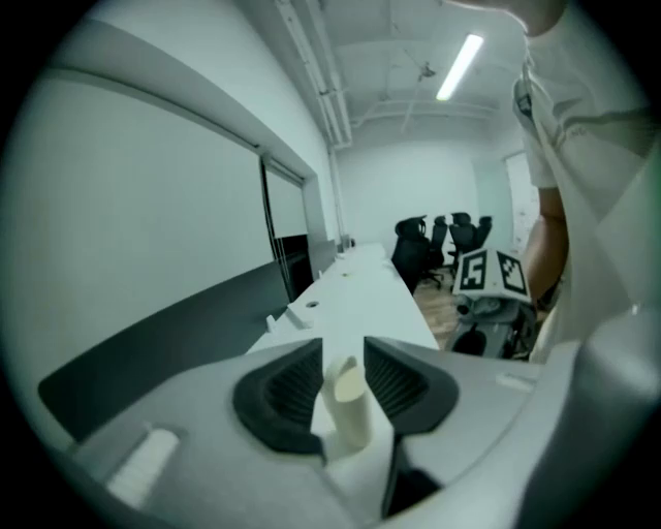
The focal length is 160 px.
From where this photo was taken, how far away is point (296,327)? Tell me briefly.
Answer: Close to 57 centimeters.
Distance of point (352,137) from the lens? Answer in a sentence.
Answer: I'd estimate 259 centimeters.
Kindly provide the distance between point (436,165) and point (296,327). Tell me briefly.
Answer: Roughly 355 centimeters.
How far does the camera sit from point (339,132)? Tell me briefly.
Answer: Maybe 214 centimeters.
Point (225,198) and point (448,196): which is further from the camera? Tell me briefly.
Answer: Farther: point (448,196)
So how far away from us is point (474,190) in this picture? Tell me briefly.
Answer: Somewhere near 240 centimeters.
